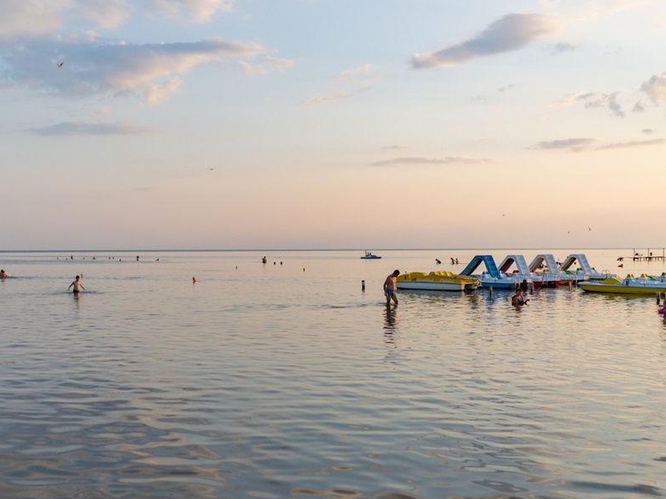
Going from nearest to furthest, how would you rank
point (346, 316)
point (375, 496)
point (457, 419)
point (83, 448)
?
point (375, 496), point (83, 448), point (457, 419), point (346, 316)

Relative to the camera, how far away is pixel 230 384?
17.6 meters

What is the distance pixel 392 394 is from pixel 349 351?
7651mm

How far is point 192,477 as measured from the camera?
394 inches

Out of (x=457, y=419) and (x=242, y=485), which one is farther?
(x=457, y=419)

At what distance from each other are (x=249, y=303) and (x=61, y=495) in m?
39.2

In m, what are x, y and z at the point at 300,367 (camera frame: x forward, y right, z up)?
(20.43, -0.99, -3.63)

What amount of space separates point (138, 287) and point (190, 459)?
194 feet

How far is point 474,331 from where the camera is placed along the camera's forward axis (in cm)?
3129

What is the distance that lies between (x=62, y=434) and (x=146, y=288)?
182 ft

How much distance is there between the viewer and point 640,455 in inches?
457

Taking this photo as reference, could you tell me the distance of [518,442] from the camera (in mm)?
12344

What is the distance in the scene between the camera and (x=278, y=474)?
10.3 m

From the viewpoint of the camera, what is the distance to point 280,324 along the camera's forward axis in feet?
109

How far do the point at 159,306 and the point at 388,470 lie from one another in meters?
36.1

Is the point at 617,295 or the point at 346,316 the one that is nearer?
the point at 346,316

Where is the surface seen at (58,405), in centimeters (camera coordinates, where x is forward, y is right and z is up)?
(1477, -618, -352)

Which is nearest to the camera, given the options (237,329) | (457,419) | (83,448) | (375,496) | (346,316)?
(375,496)

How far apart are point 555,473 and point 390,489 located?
2.76 meters

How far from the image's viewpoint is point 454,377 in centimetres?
1909

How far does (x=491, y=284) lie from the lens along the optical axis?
64.3 m

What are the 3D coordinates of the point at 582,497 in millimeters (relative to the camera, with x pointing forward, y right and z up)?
(9462, 3414, -3433)

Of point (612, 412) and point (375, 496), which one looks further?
point (612, 412)
